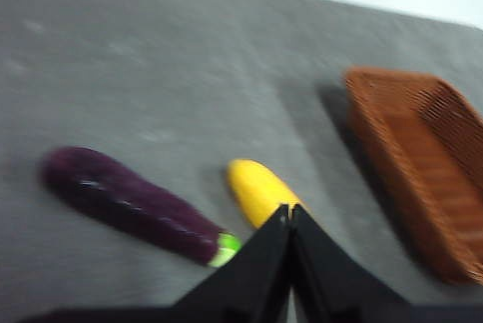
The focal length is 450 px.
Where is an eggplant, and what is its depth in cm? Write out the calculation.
Position in the image: (86, 177)
Endpoints: (127, 232), (151, 183)
Span in pixels = √((151 - 127)² + (232 - 183)²) = 55 px
True span ≈ 4.0 cm
Depth = focal length · true span / span in pixels = 450 · 4.0 / 55 = 32.7 cm
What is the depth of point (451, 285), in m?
0.45
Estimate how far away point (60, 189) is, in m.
0.33
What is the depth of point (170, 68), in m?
0.52
